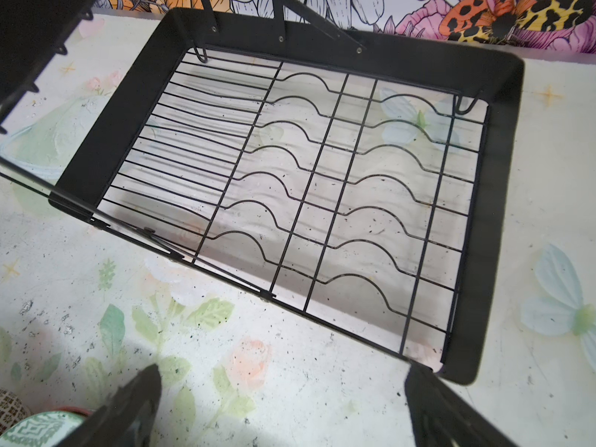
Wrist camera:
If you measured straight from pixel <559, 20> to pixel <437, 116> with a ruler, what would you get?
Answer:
Around 0.206m.
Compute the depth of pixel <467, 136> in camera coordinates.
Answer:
0.289m.
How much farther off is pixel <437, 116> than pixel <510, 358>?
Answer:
Pixel <437, 116> is 0.065m farther back.
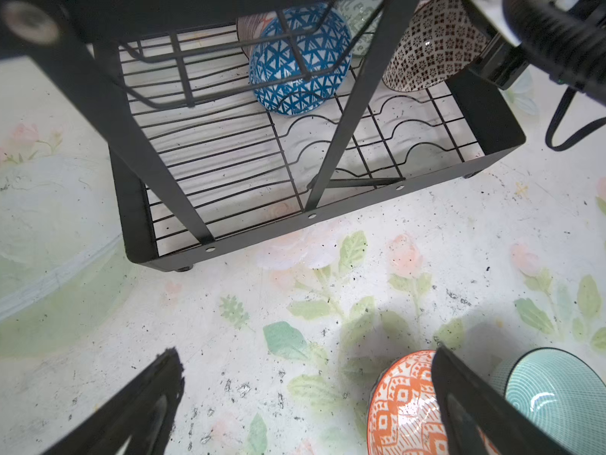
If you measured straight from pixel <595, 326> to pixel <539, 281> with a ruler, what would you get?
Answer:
Around 0.077m.
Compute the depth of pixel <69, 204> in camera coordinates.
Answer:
0.279m.
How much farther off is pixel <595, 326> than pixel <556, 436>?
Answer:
Pixel <595, 326> is 0.057m farther back.
